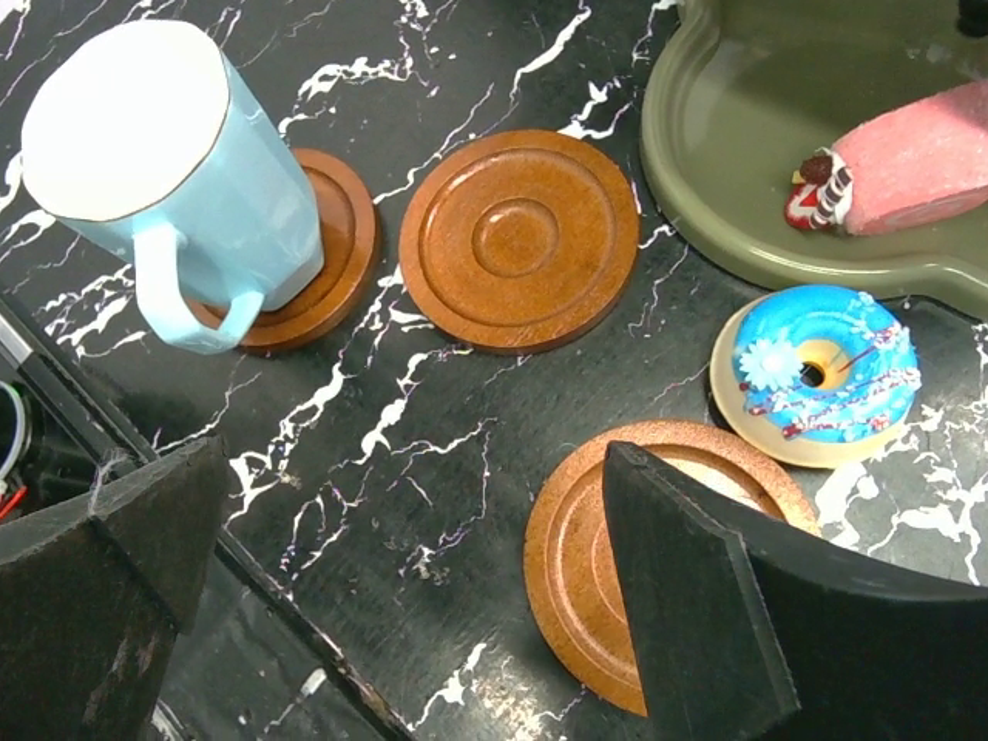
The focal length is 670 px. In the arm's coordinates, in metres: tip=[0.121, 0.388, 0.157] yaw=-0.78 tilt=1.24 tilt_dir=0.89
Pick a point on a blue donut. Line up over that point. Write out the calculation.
Blue donut: pixel (842, 409)
Spot straight below the gripper: (514, 531)
Gap right in the image ≈ 0.122 m
Gap up in the image ≈ 0.032 m
Image right, in the arm's axes = (cos(yaw), sin(yaw)) = (cos(-0.78), sin(-0.78)) = (0.711, -0.703)
Image up, in the arm's axes = (-sin(yaw), cos(yaw)) = (0.703, 0.711)
Move = gap right × image right + gap up × image up = 0.122 × (0.711, -0.703) + 0.032 × (0.703, 0.711) = (0.109, -0.063) m
Target = tip + move = (0.121, 0.388) + (0.109, -0.063) = (0.230, 0.325) m
Length of the move = √(0.109² + (-0.063)²) = 0.126 m
Lined up before moving (within 0.02 m)? 0.126 ≥ 0.02, so no
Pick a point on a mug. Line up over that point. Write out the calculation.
Mug: pixel (159, 169)
Spot straight below the gripper: (514, 531)
Gap right in the image ≈ -0.092 m
Gap up in the image ≈ 0.106 m
Image right, in the arm's axes = (cos(yaw), sin(yaw)) = (cos(-0.78), sin(-0.78)) = (0.711, -0.703)
Image up, in the arm's axes = (-sin(yaw), cos(yaw)) = (0.703, 0.711)
Move = gap right × image right + gap up × image up = -0.092 × (0.711, -0.703) + 0.106 × (0.703, 0.711) = (0.009, 0.140) m
Target = tip + move = (0.121, 0.388) + (0.009, 0.140) = (0.130, 0.528) m
Length of the move = √(0.009² + 0.140²) = 0.140 m
Lined up before moving (within 0.02 m)? 0.140 ≥ 0.02, so no
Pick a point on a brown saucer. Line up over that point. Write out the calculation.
Brown saucer: pixel (519, 235)
Spot straight below the gripper: (514, 531)
Gap right in the image ≈ 0.011 m
Gap up in the image ≈ 0.131 m
Image right, in the arm's axes = (cos(yaw), sin(yaw)) = (cos(-0.78), sin(-0.78)) = (0.711, -0.703)
Image up, in the arm's axes = (-sin(yaw), cos(yaw)) = (0.703, 0.711)
Move = gap right × image right + gap up × image up = 0.011 × (0.711, -0.703) + 0.131 × (0.703, 0.711) = (0.100, 0.085) m
Target = tip + move = (0.121, 0.388) + (0.100, 0.085) = (0.221, 0.473) m
Length of the move = √(0.100² + 0.085²) = 0.131 m
Lined up before moving (within 0.02 m)? 0.131 ≥ 0.02, so no
